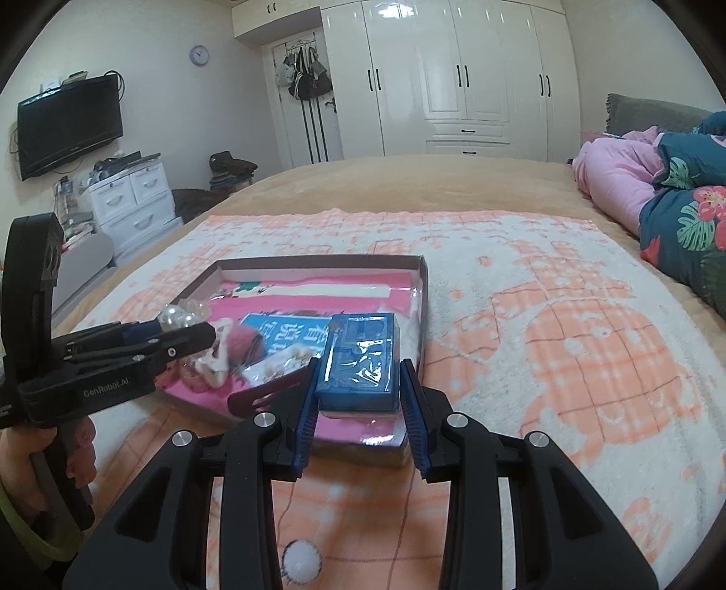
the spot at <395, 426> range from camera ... 7 in
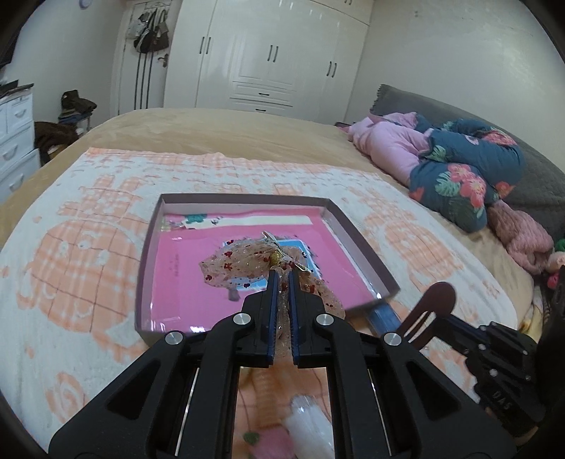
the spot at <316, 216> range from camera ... 16 in
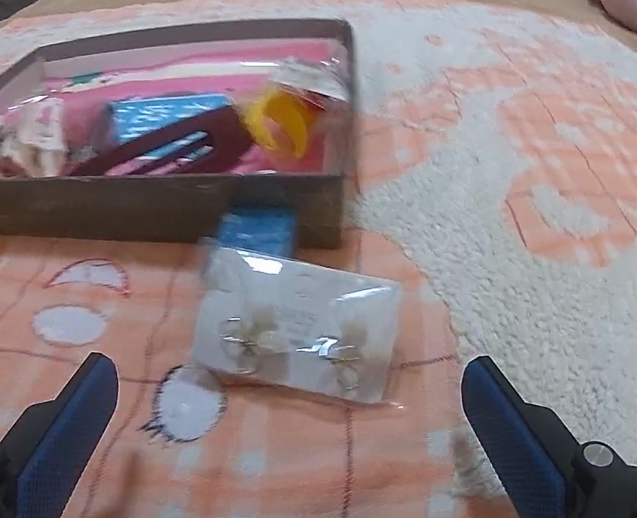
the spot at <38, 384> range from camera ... 5 in
